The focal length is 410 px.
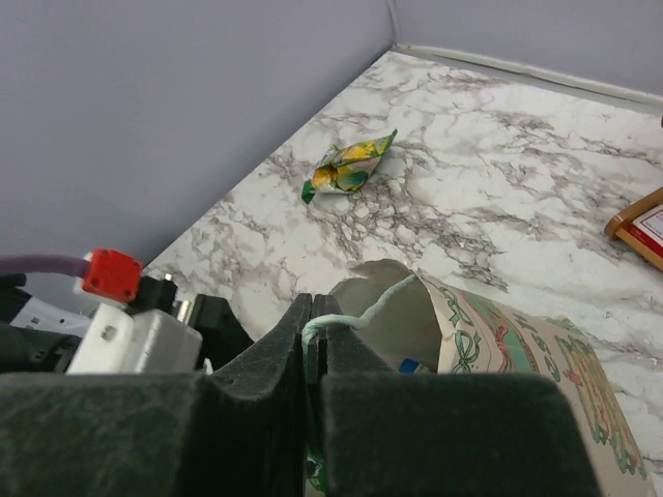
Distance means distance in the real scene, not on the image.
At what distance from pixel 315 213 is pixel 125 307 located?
21.25 inches

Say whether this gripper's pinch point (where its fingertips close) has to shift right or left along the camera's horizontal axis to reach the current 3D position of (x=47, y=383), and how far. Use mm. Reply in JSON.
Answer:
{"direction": "left", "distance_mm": 17}

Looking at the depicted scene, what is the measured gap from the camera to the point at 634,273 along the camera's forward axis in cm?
44.1

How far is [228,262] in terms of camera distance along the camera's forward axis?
0.710 m

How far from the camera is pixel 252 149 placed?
846 mm

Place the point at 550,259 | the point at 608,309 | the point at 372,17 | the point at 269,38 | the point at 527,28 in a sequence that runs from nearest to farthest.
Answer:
the point at 608,309 < the point at 550,259 < the point at 527,28 < the point at 269,38 < the point at 372,17

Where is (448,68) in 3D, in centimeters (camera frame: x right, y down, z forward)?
(21.8, -34.5, 77.0)

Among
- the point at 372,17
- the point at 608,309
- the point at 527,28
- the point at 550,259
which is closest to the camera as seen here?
the point at 608,309

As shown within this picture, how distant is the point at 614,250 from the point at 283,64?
2.122ft

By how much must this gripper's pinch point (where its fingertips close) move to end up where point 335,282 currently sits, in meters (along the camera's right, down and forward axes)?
(0.009, 0.028, 0.445)

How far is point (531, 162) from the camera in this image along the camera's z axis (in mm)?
576

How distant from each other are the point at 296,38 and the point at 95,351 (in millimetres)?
772

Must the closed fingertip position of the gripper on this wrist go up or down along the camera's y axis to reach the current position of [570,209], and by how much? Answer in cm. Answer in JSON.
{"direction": "up", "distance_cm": 7.0}

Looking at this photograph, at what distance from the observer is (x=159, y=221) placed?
808 millimetres

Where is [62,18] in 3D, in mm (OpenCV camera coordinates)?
(-383, -329, 570)

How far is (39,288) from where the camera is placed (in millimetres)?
740

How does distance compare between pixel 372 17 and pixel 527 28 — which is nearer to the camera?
pixel 527 28

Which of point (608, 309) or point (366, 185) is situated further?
point (366, 185)

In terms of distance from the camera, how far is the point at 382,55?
2.896 ft

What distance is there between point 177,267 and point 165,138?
0.776 ft

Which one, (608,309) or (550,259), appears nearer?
(608,309)

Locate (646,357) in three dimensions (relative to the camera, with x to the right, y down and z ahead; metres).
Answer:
(0.307, 0.105, 0.395)

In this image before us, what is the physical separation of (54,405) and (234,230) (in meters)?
0.736

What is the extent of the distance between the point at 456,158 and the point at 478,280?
22.0cm

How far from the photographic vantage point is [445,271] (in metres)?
0.534

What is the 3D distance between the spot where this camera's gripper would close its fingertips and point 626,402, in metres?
0.389

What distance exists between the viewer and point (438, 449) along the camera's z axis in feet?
0.100
